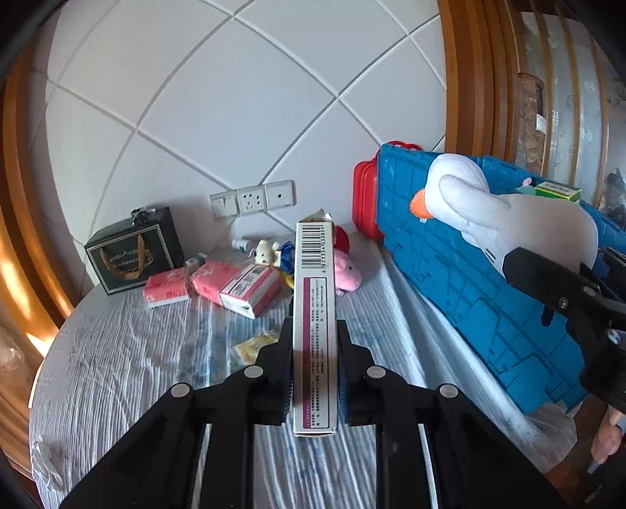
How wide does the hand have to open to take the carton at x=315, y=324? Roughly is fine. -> roughly 2cm
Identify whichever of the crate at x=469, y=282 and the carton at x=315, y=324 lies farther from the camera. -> the crate
